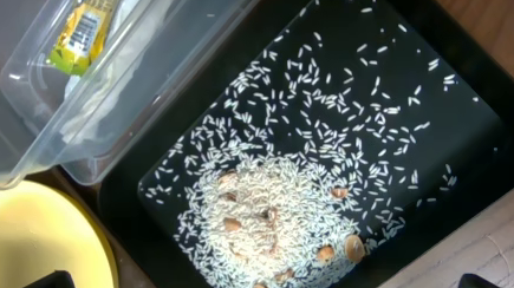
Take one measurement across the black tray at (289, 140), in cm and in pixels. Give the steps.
Actual size: about 20.5 cm
Opposite edges: (210, 60), (409, 262)
Size in the image = sqrt((409 - 210)^2 + (262 - 60)^2) = 284 px
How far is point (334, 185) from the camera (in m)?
0.283
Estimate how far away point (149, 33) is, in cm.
25.3
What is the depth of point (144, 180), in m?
0.327
